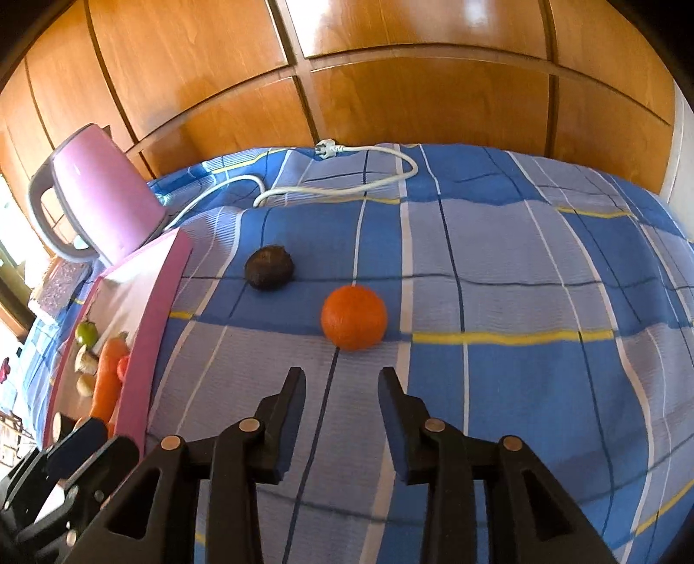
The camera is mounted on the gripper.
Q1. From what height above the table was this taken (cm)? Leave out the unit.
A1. 14.5

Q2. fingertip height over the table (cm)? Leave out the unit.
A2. 2.2

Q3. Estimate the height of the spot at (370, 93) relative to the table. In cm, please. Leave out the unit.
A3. 8.2

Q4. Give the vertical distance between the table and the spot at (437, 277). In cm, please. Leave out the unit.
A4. 0.0

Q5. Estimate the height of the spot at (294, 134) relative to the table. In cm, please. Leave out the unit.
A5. 3.6

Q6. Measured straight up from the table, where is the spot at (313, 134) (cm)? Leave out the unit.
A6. 2.8

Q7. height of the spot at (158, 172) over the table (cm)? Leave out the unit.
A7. 5.6

